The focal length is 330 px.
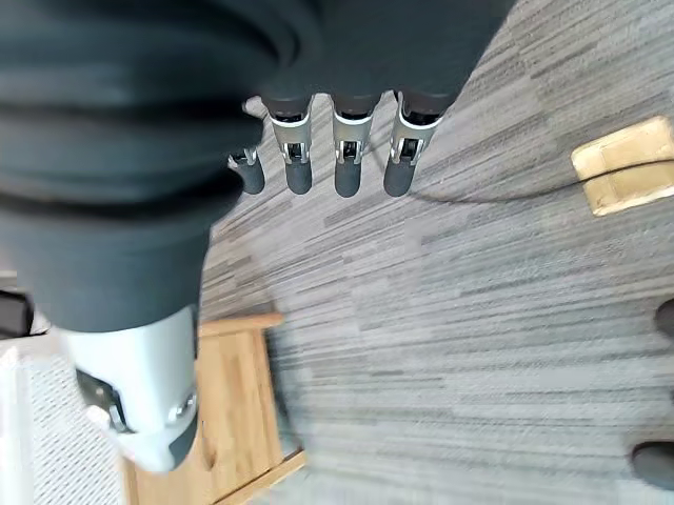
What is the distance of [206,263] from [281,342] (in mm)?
396

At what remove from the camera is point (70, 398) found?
1.526 feet

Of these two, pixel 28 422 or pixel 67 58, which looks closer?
pixel 67 58

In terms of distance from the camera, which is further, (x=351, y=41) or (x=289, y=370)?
(x=289, y=370)

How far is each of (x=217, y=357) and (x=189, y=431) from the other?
0.641 m

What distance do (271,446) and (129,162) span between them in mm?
789

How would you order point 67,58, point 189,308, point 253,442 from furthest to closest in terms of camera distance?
1. point 253,442
2. point 189,308
3. point 67,58

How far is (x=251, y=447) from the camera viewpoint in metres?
0.676

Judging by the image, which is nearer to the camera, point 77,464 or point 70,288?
point 70,288

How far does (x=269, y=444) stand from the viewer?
2.337 ft

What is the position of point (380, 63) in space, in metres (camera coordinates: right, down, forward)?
(0.012, -0.042, 0.068)

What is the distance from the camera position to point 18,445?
0.414m

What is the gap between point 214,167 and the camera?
5.2cm

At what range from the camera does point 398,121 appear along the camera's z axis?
13.1 cm

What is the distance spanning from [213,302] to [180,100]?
1043mm

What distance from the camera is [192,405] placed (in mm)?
64

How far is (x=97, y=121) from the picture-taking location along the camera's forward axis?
37 mm

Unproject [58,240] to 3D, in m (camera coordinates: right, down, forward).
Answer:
(-0.033, -0.003, 0.042)

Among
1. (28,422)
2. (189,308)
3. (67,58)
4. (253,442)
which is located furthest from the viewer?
(253,442)

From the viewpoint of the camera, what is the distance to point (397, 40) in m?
0.063

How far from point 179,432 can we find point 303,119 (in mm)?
110

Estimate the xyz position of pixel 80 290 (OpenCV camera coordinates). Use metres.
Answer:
(-0.033, 0.003, 0.045)

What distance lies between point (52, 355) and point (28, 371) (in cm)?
3.2
